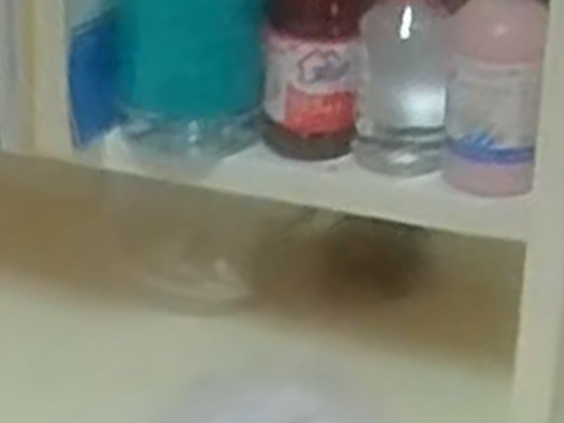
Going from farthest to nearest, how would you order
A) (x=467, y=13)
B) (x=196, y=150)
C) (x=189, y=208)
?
(x=189, y=208), (x=196, y=150), (x=467, y=13)

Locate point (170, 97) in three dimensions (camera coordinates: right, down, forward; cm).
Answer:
(-5.0, -5.0, 59.1)

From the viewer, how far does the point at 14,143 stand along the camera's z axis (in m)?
0.61

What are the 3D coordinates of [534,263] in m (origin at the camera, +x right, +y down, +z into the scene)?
(0.108, 0.022, 0.568)

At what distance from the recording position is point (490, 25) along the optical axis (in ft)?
1.82

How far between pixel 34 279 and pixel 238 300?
0.14 metres

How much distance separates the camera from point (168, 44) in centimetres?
57.6

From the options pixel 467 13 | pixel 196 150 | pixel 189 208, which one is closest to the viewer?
pixel 467 13

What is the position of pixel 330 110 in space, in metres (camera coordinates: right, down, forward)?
(0.021, -0.045, 0.588)

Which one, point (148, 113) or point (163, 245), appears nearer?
point (148, 113)

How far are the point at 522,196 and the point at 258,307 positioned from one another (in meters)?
0.22

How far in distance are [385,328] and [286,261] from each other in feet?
0.25

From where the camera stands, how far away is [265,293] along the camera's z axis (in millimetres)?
740

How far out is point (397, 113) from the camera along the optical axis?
2.058ft

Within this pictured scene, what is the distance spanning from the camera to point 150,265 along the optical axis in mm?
744

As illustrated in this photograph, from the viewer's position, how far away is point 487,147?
0.56 m

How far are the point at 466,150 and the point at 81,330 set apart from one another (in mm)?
265

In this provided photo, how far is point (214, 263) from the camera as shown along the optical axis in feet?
2.41

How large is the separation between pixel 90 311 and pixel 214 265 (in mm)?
79

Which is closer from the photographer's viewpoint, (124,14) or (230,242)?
(124,14)

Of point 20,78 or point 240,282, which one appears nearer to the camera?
point 20,78

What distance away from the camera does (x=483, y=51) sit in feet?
1.82

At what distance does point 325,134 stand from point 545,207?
0.11m
